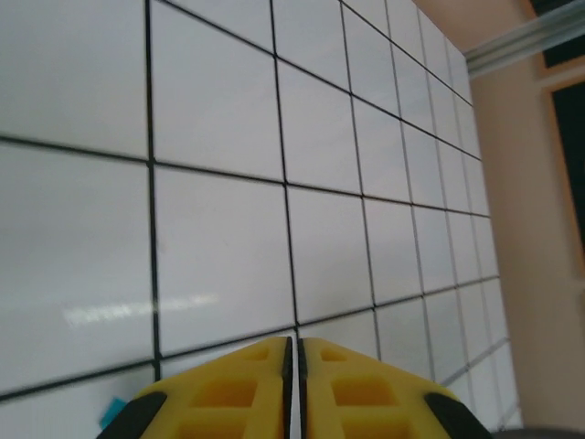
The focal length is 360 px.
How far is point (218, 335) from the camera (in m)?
0.203
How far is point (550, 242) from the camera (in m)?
0.604
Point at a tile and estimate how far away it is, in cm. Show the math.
Position in the image: (76, 315)
Edges: (76, 156), (76, 373)
Span in the image = 373 - 156 = 217 px
True span ≈ 9.5 cm
Depth = focal length × true span / span in the image = 360 × 9.5 / 217 = 15.8 cm
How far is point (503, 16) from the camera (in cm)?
58.5
